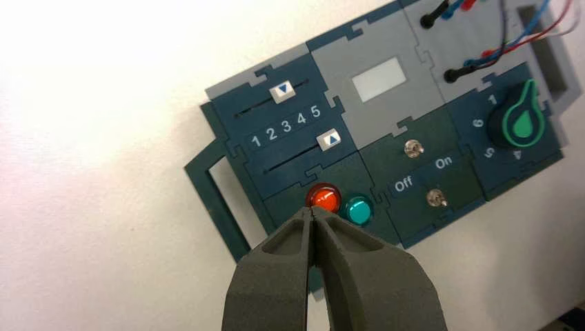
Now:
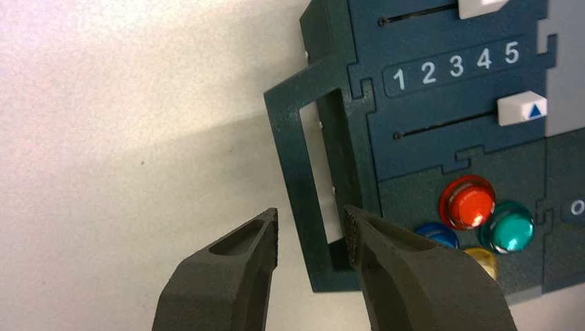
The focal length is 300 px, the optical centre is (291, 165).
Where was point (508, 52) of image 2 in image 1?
[313, 111]
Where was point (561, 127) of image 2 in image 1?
[365, 142]
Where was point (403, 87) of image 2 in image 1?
[260, 145]
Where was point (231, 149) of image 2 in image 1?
[190, 206]
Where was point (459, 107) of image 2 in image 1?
[296, 147]
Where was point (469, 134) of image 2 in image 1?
[309, 160]
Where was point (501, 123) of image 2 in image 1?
[323, 150]
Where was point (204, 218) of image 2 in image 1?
[182, 259]
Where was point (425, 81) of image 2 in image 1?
[271, 138]
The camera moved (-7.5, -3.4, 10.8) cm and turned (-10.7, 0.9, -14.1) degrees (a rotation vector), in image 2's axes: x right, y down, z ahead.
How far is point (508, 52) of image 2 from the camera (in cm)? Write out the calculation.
Same point in image 1: (313, 111)
Lens distortion: small
With the camera's turn undone = (313, 111) rotated by (10.7, -0.9, 14.1) degrees = (330, 58)
Parallax in x = 330 − 508 = -178 px
Pixels from centre = 330 − 291 = 39 px
Depth = (focal length × move right − pixels from centre × move ahead) / parallax = (300 × (-7.5) − 39 × 10.8) / (-178) = (-2250 − 421.2) / (-178) = -2671.2 / (-178) = 15.0 cm
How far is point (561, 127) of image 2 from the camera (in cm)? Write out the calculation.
Same point in image 1: (365, 142)
Lens distortion: small
With the camera's turn undone = (365, 142) rotated by (10.7, -0.9, 14.1) degrees = (372, 104)
Parallax in x = 372 − 561 = -189 px
Pixels from centre = 372 − 291 = 81 px
Depth = (focal length × move right − pixels from centre × move ahead) / parallax = (300 × (-7.5) − 81 × 10.8) / (-189) = (-2250 − 874.8) / (-189) = -3124.8 / (-189) = 16.5 cm
